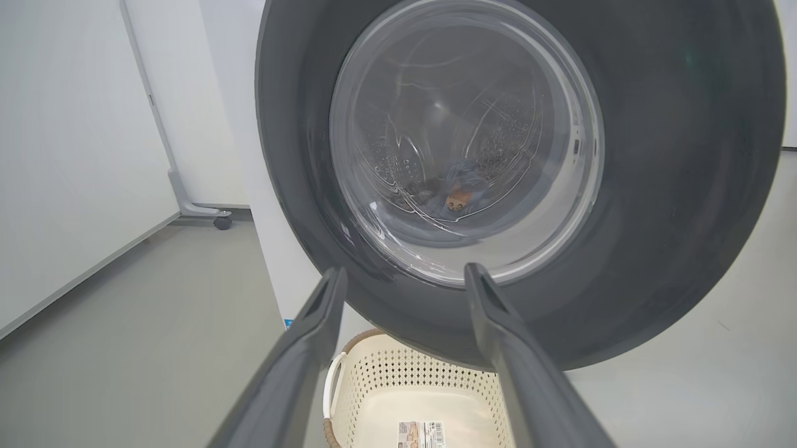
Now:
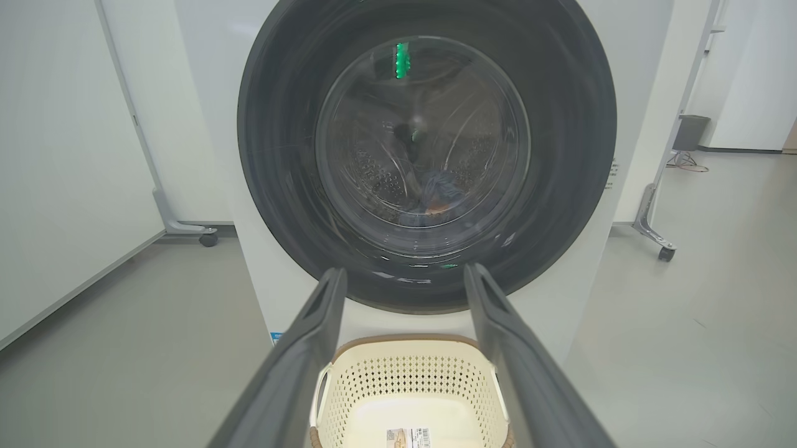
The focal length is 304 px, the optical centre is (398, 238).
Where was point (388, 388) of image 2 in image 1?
[401, 380]
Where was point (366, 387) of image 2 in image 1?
[379, 378]
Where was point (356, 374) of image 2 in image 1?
[369, 365]
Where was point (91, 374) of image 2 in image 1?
[107, 355]
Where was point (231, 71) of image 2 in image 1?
[243, 45]
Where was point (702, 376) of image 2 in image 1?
[729, 380]
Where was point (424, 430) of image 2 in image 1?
[438, 425]
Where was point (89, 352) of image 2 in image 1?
[105, 332]
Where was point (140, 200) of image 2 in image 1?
[155, 182]
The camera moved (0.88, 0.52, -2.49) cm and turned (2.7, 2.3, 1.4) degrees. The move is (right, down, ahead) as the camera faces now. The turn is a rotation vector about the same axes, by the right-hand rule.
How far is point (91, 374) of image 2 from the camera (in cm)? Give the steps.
In image 1: (107, 355)
Lens distortion: too large to triangulate
Estimated depth ~ 61.9 cm
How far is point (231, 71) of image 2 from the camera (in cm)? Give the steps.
In image 1: (243, 45)
Lens distortion: small
With the camera's turn undone = (243, 45) rotated by (-2.7, -2.3, -1.4) degrees = (227, 65)
Shift in y = 65 - 71 = -6 px, too small to triangulate
Estimated depth ~ 38.2 cm
